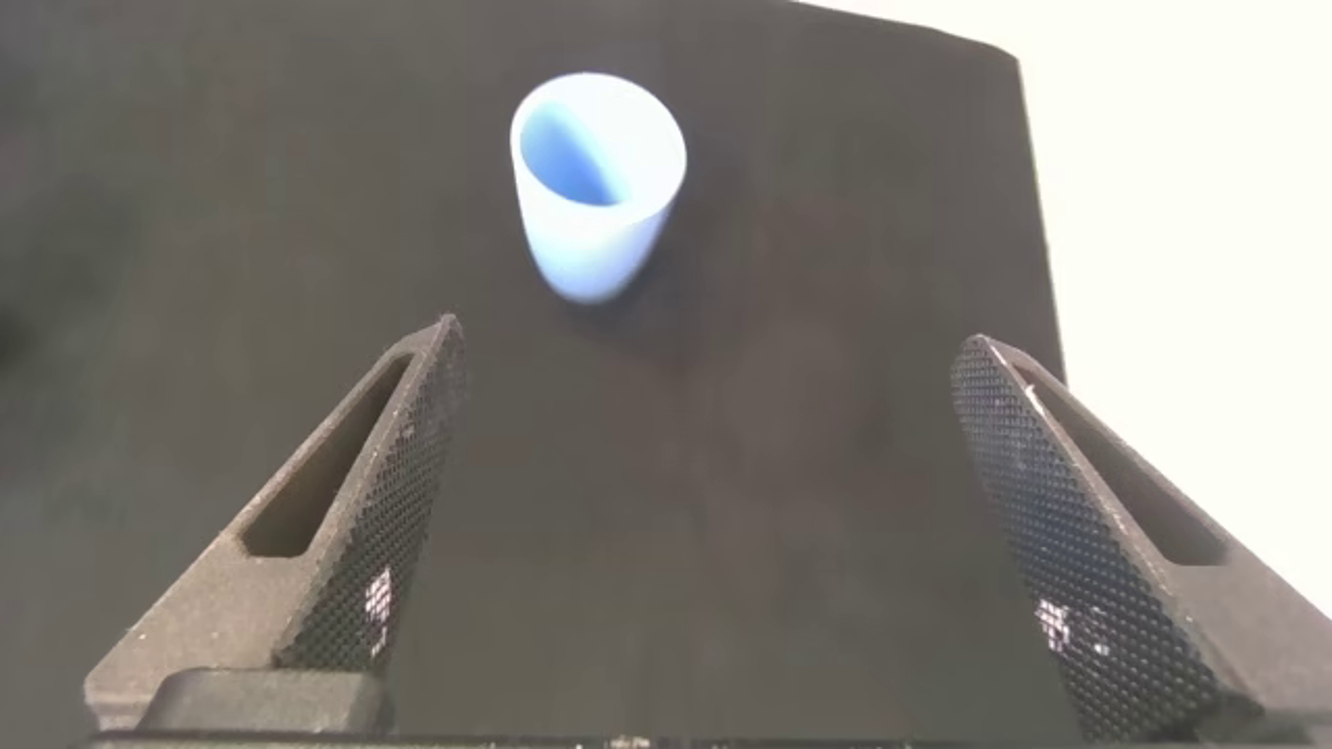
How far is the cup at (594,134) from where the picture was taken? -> Roughly 34.1 cm.
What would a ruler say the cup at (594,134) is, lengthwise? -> It comes to about 10.8 cm.
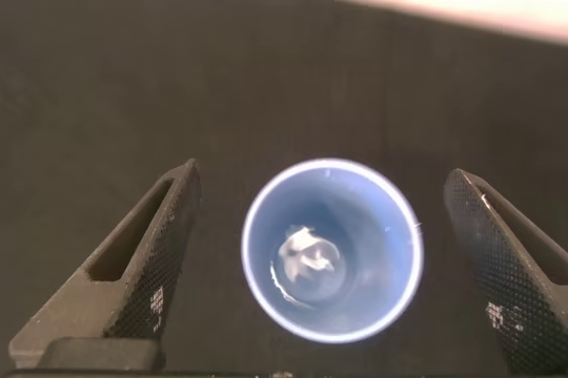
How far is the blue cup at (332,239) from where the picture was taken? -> Roughly 24.3 cm.
